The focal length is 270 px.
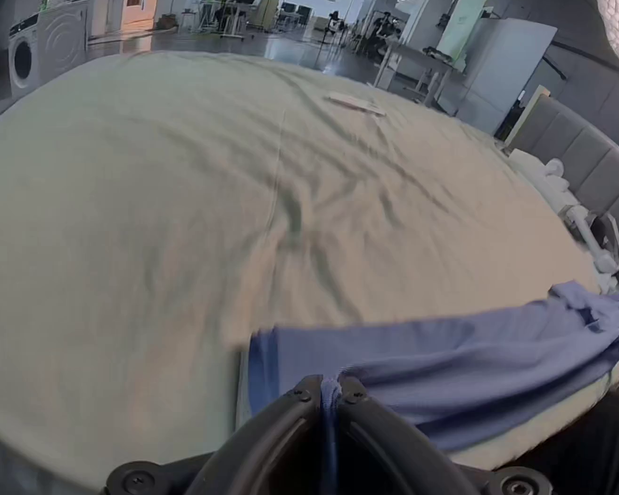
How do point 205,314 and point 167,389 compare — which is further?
point 205,314

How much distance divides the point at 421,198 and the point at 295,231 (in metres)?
0.215

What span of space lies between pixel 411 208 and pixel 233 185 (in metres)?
0.227

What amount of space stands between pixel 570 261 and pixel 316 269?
2.022 ft

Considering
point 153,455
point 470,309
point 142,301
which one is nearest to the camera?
point 153,455

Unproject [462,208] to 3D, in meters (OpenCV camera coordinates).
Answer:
(0.247, -0.068, 0.386)

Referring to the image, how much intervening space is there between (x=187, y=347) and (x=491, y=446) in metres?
0.245

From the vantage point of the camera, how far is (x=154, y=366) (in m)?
0.143

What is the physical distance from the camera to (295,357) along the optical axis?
0.171m

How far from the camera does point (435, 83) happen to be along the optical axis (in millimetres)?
3313

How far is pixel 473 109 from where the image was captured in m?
2.669

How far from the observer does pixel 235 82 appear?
1.782 ft

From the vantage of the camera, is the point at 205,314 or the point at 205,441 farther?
the point at 205,314

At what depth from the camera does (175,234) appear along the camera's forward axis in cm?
22.0

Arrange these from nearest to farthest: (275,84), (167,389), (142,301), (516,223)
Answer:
(167,389), (142,301), (516,223), (275,84)

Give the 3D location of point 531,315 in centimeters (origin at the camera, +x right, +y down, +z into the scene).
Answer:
(27.3, 8.2, 24.7)

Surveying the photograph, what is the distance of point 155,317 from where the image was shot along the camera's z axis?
0.165m

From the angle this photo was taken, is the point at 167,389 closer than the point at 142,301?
Yes

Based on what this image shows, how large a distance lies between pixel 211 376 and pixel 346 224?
7.70 inches

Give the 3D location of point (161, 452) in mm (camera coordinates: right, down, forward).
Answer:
(-89, 114, 108)

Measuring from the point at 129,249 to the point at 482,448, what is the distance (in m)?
0.331

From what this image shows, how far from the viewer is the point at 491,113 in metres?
2.300

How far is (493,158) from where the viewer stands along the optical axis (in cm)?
70.9
